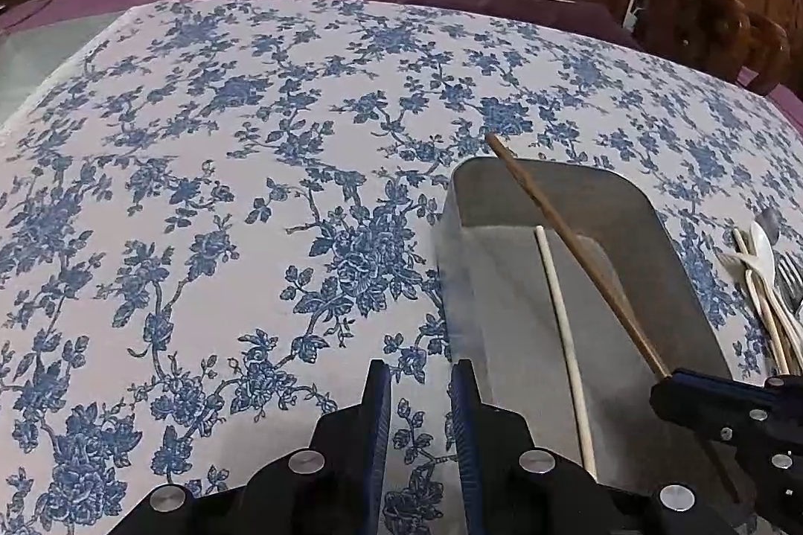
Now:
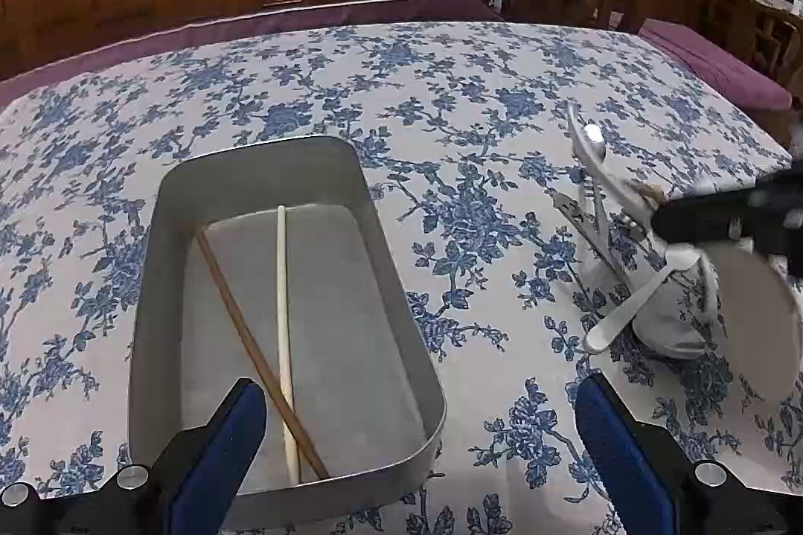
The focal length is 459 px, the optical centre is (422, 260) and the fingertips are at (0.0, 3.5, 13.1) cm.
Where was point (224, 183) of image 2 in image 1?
[527, 195]
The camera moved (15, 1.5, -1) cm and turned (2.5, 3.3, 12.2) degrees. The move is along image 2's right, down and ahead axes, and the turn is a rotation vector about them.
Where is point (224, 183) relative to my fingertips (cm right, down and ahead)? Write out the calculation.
Match in image 1: (527, 195)
Lens distortion: large, but it has little effect on this depth
Without the rotation = (527, 195) rotated by (-2.5, -3.3, -12.2) degrees = (485, 198)
Disparity in x = 485 - 224 = 261 px
Pixels from centre = 485 - 422 = 63 px
Depth = (focal length * move right - pixels from centre * move ahead) / disparity = (459 * 15 - 63 * (-1)) / 261 = (6885 - (-63)) / 261 = 6948 / 261 = 26.6 cm
Right of the camera ≈ -12.4 cm
Down from the camera ≈ -4.9 cm
From the fingertips = (right, down, depth) - fingertips = (-12.4, -4.9, 26.6) - (0.0, 3.5, 13.1) = (-12.4, -8.4, 13.5) cm
Would the fingertips close on that exact spot? no
